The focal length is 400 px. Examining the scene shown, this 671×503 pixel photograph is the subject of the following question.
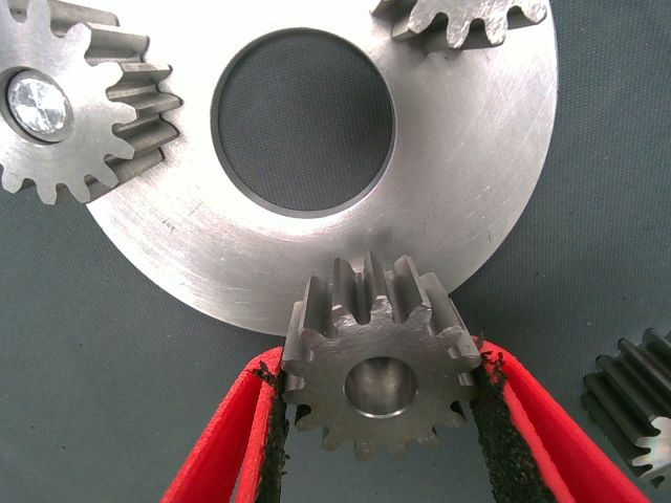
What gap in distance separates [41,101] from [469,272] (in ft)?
0.39

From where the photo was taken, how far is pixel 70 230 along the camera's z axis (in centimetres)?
12.9

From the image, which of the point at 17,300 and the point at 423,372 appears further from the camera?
the point at 17,300

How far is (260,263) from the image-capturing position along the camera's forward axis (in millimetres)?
127

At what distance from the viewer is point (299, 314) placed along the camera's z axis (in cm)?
9.1

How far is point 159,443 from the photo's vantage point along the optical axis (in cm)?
17.0

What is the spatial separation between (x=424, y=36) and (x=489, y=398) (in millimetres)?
81

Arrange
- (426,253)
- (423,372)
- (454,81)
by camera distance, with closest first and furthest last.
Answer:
(423,372)
(454,81)
(426,253)

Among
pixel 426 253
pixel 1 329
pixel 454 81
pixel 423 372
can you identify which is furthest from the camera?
pixel 1 329

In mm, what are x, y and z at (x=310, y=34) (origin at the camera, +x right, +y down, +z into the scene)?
(-8, -55, 104)

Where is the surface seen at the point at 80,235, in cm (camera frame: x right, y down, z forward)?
(-8.5, -0.3, 13.0)

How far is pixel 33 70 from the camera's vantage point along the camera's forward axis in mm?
82

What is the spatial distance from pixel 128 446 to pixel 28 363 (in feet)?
0.18

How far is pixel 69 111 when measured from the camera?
3.30 inches

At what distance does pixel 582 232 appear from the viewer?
131 mm

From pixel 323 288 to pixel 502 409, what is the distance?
44 millimetres

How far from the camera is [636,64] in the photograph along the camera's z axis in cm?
11.0

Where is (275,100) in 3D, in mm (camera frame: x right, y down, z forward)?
(-19, -41, 112)

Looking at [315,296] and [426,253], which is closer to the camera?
[315,296]

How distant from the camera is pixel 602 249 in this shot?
0.440 feet

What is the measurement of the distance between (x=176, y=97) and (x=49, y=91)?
0.091 ft

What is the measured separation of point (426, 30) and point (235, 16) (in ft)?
0.15

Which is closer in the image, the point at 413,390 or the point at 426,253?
the point at 413,390
